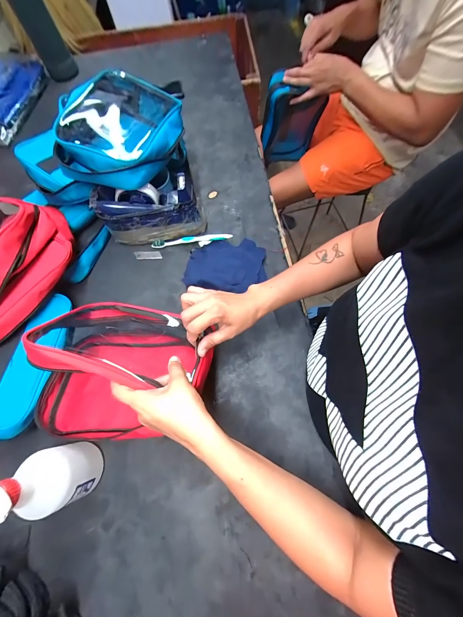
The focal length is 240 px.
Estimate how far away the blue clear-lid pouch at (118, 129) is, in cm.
47.0
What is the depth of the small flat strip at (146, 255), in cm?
54.8
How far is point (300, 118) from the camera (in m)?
0.775
